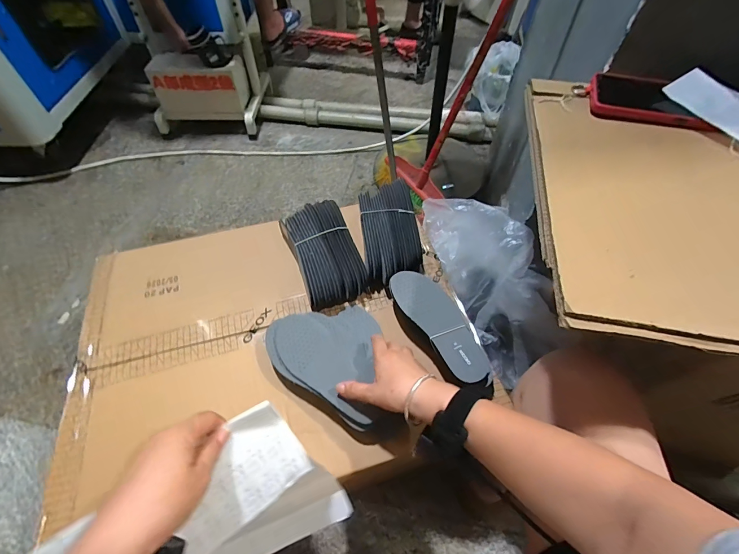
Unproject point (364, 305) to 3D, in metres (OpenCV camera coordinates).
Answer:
(-0.009, 0.048, 0.580)

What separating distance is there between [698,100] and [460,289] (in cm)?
51.6

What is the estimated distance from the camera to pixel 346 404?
0.44 metres

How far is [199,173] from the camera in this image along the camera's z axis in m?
1.33

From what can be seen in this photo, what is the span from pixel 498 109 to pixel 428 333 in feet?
4.25

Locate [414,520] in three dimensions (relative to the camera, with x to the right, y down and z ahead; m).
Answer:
(0.089, 0.485, 0.683)

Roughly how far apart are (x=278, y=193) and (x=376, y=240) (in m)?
0.82

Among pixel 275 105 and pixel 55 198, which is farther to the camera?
pixel 275 105

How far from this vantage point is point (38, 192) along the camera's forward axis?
1298mm

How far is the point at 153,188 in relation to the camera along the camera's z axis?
1.29 m

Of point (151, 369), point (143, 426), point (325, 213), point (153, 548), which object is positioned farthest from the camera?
point (325, 213)

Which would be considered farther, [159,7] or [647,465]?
[159,7]

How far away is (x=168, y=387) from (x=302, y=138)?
4.124 feet

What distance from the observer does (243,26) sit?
132.0cm

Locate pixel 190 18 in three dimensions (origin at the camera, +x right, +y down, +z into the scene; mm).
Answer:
(-785, -1137, 1495)

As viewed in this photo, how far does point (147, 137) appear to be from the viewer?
1.48m

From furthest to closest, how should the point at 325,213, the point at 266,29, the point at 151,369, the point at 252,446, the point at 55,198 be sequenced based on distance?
the point at 266,29 > the point at 55,198 > the point at 325,213 > the point at 151,369 > the point at 252,446

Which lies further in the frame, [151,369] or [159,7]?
[159,7]

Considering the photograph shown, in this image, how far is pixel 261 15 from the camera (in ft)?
5.69

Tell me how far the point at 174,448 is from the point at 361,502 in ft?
1.85

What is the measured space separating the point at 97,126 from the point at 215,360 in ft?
5.22

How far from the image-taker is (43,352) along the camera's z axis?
0.89 meters

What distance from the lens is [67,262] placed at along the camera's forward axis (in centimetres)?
106.6
